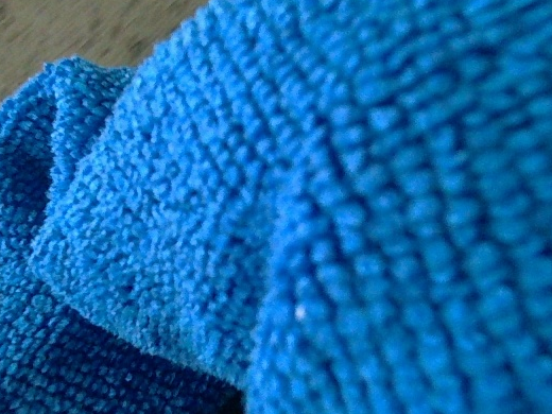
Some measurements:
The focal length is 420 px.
* **the towel at <368, 234> camera range:** 56 millimeters.
* **the spot at <429, 53> range from camera:** 57 millimeters.
* **the spot at <245, 31> observed depth:** 68 millimeters.
